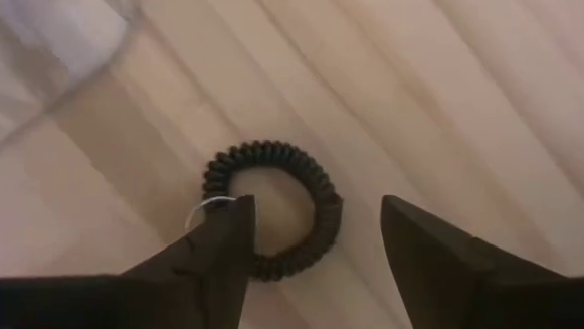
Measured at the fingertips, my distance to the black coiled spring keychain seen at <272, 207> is 3.1 cm.
